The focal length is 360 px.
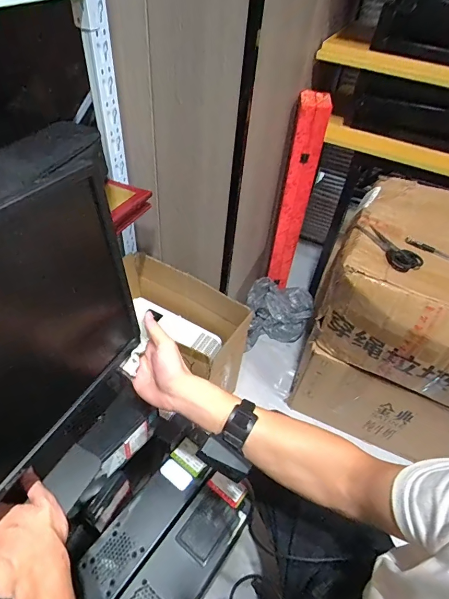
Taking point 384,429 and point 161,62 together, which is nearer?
point 161,62

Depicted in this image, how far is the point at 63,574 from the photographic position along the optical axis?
40.6 centimetres

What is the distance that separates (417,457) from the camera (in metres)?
1.061

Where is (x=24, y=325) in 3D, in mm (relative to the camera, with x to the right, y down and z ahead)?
(-348, 45, 634)

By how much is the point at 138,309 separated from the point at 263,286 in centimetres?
49.7

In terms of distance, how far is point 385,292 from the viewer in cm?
74.3

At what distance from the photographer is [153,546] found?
649 mm

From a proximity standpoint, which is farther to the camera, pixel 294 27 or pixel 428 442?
pixel 428 442

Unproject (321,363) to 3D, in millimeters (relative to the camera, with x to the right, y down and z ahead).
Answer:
(259, 170, 970)

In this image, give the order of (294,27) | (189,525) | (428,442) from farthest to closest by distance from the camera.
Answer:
(428,442), (294,27), (189,525)

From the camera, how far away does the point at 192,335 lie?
41.30 inches

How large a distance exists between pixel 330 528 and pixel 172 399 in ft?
1.176

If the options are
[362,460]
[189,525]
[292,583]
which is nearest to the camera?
[362,460]

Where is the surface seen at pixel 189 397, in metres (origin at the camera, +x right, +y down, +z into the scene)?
(-0.049, 0.137, 0.509)

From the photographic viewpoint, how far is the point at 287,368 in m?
1.340

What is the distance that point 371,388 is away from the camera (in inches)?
37.14

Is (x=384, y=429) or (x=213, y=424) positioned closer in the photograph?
(x=213, y=424)

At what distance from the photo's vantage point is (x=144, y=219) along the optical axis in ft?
3.217

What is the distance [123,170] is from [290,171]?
46.9cm

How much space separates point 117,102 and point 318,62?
1063mm

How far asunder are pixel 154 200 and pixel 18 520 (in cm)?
71.0

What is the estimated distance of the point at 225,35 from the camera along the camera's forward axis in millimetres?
606

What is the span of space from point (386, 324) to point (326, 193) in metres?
1.057
